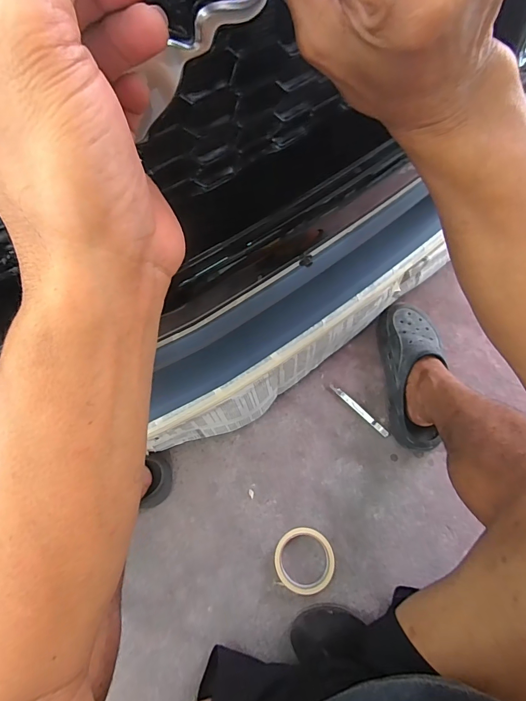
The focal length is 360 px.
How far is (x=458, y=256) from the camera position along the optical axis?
9.35 inches

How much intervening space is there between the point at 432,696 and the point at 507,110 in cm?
39.2

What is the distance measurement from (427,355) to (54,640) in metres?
0.63

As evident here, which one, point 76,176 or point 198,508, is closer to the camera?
point 76,176

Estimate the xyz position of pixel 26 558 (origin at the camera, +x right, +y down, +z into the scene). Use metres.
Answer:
(-0.095, 0.084, 0.146)

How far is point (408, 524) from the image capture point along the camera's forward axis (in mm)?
635

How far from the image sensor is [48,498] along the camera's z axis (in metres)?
0.14

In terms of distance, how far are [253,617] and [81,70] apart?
709 millimetres

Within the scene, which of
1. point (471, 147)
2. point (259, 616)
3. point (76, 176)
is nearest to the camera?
point (76, 176)

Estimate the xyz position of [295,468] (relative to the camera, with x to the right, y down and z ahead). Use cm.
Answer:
(6.1, 22.0, 67.8)

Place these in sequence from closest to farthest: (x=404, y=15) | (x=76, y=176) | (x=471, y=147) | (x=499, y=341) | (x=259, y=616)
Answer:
(x=76, y=176) → (x=404, y=15) → (x=471, y=147) → (x=499, y=341) → (x=259, y=616)

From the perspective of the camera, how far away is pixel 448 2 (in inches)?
4.90

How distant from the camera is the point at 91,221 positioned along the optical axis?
11.6cm

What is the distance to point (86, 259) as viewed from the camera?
0.12 metres

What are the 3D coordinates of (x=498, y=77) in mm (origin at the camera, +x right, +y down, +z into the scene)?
(115, -133, 179)

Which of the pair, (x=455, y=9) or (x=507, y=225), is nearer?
(x=455, y=9)

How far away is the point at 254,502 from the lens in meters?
0.66

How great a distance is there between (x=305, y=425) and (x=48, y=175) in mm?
653

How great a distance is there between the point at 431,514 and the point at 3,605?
0.66 meters

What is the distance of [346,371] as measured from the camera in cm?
74.8

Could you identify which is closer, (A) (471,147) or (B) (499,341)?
(A) (471,147)

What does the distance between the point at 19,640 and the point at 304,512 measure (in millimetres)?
553

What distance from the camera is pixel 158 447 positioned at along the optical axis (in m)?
0.64
